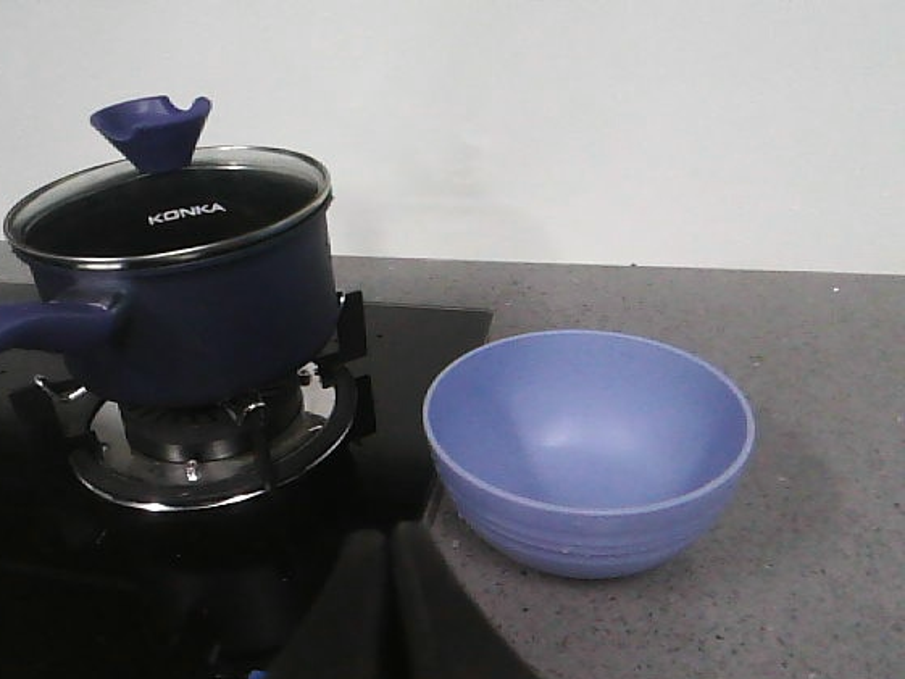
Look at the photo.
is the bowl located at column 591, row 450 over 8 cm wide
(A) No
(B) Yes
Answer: (B) Yes
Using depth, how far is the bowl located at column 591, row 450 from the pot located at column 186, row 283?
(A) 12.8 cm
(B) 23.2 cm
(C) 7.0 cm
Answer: (B) 23.2 cm
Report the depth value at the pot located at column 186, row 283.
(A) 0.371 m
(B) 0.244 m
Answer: (A) 0.371 m
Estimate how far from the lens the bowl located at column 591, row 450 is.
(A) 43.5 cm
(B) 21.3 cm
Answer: (A) 43.5 cm
